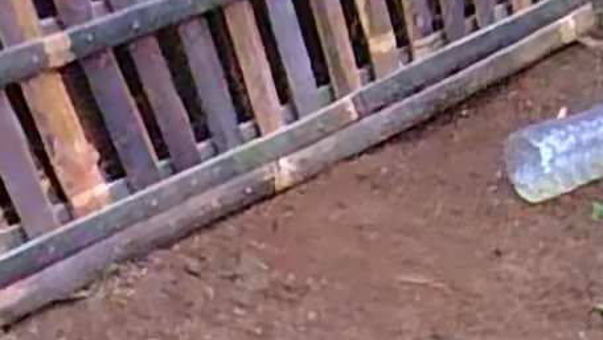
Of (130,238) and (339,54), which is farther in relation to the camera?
(339,54)

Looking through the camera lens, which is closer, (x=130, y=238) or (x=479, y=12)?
(x=130, y=238)

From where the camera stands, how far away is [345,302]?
72.9cm

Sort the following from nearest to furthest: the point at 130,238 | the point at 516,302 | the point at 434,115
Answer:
the point at 516,302 < the point at 130,238 < the point at 434,115

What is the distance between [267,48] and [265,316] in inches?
10.40

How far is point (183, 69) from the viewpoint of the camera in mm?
826

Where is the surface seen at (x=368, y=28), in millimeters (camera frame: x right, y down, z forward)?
(66, -140, 900)

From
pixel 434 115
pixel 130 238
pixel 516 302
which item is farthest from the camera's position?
pixel 434 115

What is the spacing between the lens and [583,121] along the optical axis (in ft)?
2.605

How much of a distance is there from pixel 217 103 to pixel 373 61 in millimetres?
180

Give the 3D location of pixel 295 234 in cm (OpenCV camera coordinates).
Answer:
(-0.5, 5.7, 80.2)

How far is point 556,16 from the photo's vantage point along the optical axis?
994 mm

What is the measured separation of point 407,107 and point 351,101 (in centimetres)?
6.8

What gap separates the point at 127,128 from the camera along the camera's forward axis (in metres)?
0.802

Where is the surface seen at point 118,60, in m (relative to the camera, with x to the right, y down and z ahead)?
(-0.158, -0.095, 0.794)

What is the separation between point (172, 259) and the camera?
79.9 cm

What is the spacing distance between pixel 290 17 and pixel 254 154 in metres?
0.131

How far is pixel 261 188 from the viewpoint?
844 mm

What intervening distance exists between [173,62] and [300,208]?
0.174 m

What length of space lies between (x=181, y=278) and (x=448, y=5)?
40.9 cm

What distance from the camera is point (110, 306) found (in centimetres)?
76.8

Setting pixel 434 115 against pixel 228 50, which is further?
pixel 434 115

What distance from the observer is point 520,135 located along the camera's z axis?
0.804 m
